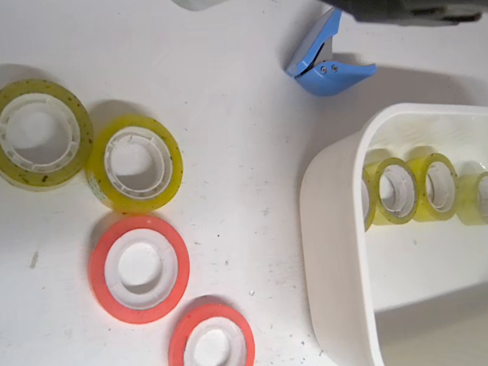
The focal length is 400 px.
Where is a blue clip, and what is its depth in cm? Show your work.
Position in the image: (321, 75)
Endpoints: (308, 33), (344, 90)
Apparent span = √((344 − 308)² + (90 − 33)²) = 67 px
Physical span ≈ 4.3 cm
Depth = focal length × physical span ÷ apparent span = 400 × 4.3 ÷ 67 = 25.7 cm
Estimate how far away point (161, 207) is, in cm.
22.9
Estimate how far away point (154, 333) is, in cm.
22.1
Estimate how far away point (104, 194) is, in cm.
19.9
